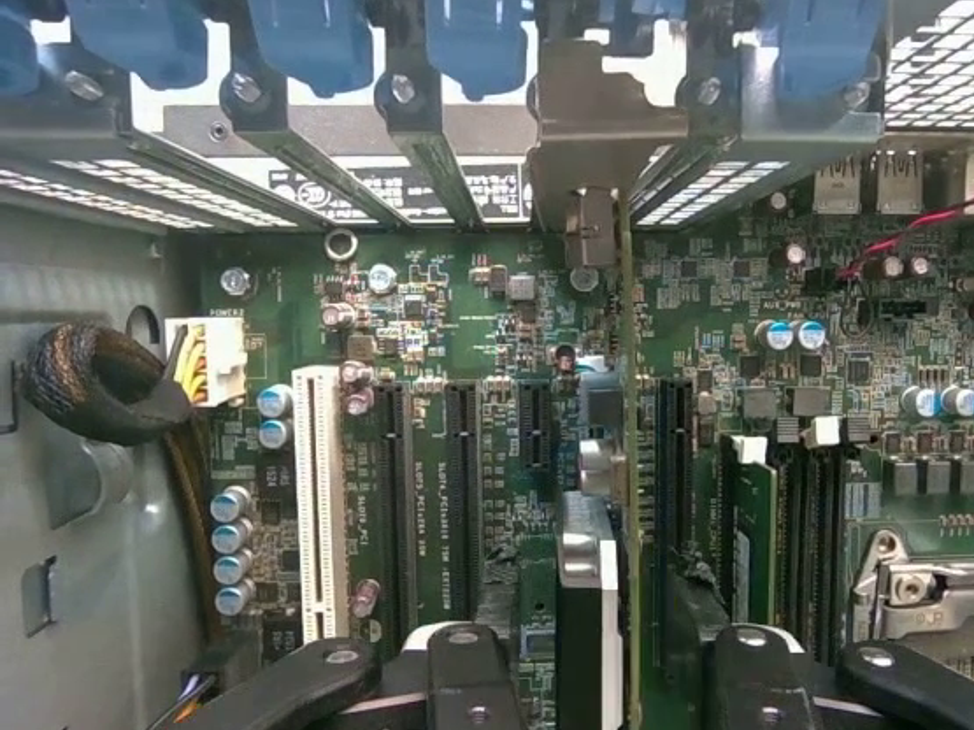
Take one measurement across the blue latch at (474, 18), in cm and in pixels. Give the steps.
Actual size ≈ 1.1 cm
Opposite edges: (425, 18), (522, 18)
Size in pixels = 522 − 425 = 97 px
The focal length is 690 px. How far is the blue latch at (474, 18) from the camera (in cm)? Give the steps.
Depth = focal length × actual size / size in pixels = 690 × 1.1 / 97 = 7.8 cm
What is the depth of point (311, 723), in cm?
8.8
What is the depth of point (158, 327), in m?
0.188
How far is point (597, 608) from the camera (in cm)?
13.1
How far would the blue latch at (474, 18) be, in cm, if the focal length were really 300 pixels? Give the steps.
Depth = focal length × actual size / size in pixels = 300 × 1.1 / 97 = 3.4 cm
